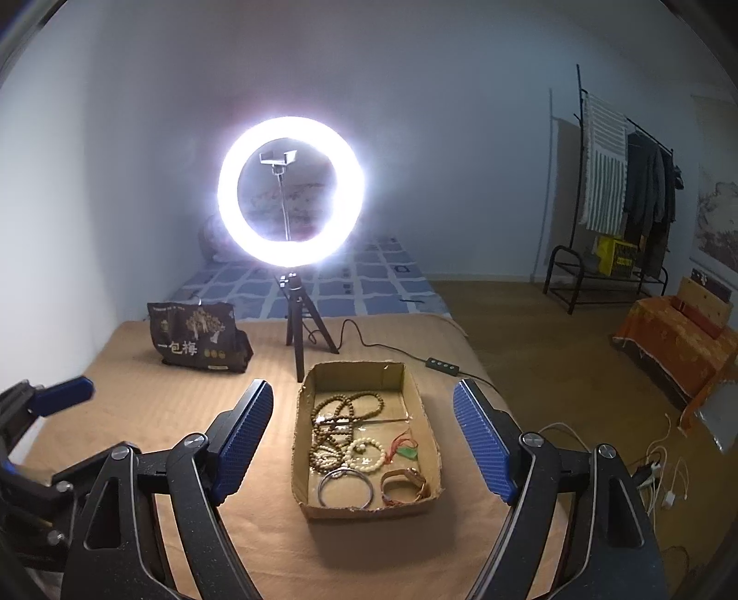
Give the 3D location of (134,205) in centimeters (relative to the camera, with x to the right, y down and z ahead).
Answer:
(-74.9, -33.1, 66.1)

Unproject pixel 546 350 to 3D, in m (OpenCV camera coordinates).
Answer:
(0.871, 0.208, 1.138)

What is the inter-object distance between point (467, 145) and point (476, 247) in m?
0.696

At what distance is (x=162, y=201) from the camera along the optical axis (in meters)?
0.823

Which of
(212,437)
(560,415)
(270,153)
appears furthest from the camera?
(560,415)

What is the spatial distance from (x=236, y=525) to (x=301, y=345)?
0.346 m

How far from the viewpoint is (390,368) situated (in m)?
0.479

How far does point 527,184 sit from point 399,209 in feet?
3.163

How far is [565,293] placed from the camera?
66.69 inches

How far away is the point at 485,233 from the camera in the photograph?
1775mm

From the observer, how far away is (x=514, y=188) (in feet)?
5.351

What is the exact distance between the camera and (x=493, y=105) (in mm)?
1367

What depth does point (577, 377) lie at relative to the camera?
37.25 inches

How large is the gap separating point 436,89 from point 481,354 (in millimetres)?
1557

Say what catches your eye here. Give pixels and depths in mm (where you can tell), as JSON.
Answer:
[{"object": "cardboard tray", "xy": [413, 394], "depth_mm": 423}, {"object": "metal bangle", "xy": [345, 488]}, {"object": "leather strap", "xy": [406, 485], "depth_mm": 318}, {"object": "lit ring light", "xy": [291, 192]}, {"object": "white bead bracelet", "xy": [367, 455]}]

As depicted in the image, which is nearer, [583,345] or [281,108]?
[583,345]

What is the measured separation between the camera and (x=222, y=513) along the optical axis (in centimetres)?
26.3

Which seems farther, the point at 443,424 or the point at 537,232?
the point at 537,232
